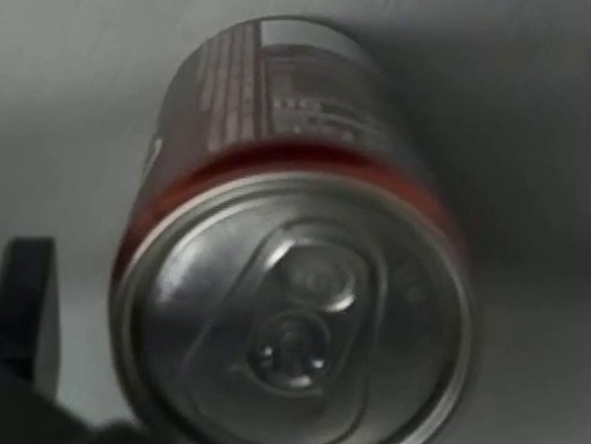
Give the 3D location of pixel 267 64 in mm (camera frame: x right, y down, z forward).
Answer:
(-5, -29, 195)

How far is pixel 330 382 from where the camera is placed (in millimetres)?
157

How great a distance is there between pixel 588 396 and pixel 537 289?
0.106 ft

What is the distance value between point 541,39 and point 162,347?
0.130 meters

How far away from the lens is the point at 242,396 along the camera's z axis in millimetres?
157

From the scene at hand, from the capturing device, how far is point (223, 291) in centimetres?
15.1

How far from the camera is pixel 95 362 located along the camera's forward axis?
270mm

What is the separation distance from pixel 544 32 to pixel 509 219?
46mm

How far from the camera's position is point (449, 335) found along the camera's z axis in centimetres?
15.6

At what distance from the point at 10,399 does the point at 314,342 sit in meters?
0.055

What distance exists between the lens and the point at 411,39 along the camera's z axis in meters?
0.243

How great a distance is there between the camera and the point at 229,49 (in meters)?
0.216

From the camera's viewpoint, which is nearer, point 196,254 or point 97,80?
point 196,254

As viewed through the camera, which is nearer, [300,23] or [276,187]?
[276,187]

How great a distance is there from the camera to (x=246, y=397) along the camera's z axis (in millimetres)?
157

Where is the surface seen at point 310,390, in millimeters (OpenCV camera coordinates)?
(2, 25, 157)

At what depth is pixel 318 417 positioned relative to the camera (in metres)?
0.159

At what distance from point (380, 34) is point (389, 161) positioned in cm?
9.2

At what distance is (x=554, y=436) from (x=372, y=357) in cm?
14.0

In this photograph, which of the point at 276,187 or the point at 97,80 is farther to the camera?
the point at 97,80

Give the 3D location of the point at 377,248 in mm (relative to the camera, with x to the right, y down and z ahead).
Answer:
(11, 4, 151)
